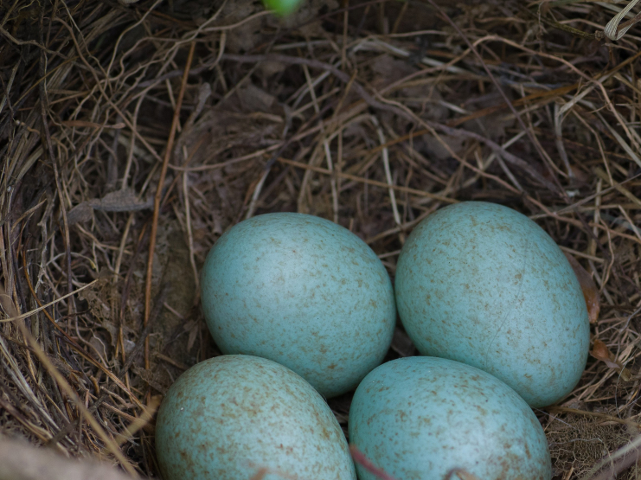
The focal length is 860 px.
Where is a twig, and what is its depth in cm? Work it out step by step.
Location: (157, 203)
Edges: (144, 365), (192, 41)
Size in the image = √((192 − 144)² + (365 − 41)²) = 328 px
Real size ≈ 4.1 cm
Depth = focal length × real size ÷ size in the image = 860 × 4.1 ÷ 328 = 10.7 cm
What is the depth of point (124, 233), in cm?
10.9
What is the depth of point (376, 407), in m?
0.096
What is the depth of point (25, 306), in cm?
9.6
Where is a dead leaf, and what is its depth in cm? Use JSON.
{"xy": [587, 290], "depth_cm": 11.2}
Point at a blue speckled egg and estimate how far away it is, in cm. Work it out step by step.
Location: (494, 299)
Edges: (416, 228), (579, 378)
Size in the image = √((579 − 416)² + (378 − 228)²) = 222 px
Real size ≈ 2.6 cm
Depth = focal length × real size ÷ size in the image = 860 × 2.6 ÷ 222 = 10.1 cm
